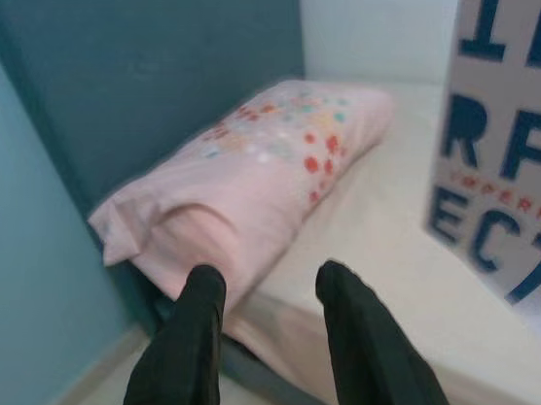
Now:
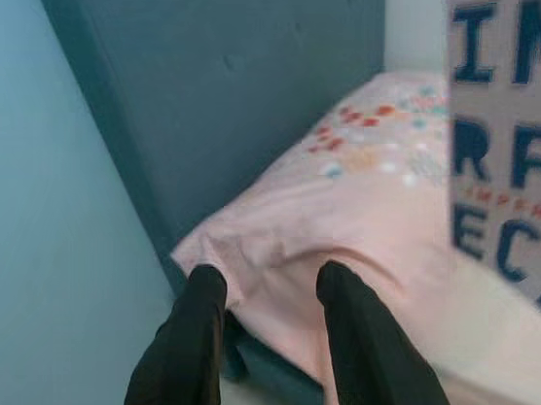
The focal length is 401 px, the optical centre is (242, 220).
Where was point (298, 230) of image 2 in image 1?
[172, 193]
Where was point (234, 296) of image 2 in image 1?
[132, 249]
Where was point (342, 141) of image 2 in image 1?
[228, 132]
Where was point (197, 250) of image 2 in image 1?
[107, 214]
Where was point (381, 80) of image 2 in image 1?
[280, 85]
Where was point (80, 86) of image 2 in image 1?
[12, 84]
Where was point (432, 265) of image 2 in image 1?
[268, 219]
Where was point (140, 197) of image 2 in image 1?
[66, 174]
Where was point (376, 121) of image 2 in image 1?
[257, 117]
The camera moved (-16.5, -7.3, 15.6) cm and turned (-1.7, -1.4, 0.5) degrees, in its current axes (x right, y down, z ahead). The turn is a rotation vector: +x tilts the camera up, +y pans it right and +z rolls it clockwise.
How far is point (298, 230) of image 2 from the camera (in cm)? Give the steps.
In image 1: (172, 193)
Lens distortion: small
With the camera's turn undone = (172, 193) rotated by (1.7, 1.4, -0.5) degrees = (182, 182)
Shift in x = 182 − 298 = -116 px
Pixels from centre = 182 − 242 = -60 px
Depth = (focal length × move right − pixels from centre × move ahead) / shift = (401 × (-16.5) − (-60) × 15.6) / (-116) = (-6616.5 − (-936)) / (-116) = -5680.5 / (-116) = 49.0 cm
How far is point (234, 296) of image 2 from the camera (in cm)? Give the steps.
In image 1: (132, 249)
Lens distortion: small
With the camera's turn undone = (132, 249) rotated by (1.7, 1.4, -0.5) degrees = (143, 238)
Shift in x = 143 − 234 = -91 px
Pixels from centre = 143 − 242 = -99 px
Depth = (focal length × move right − pixels from centre × move ahead) / shift = (401 × (-16.5) − (-99) × 15.6) / (-91) = (-6616.5 − (-1544.4)) / (-91) = -5072.1 / (-91) = 55.7 cm
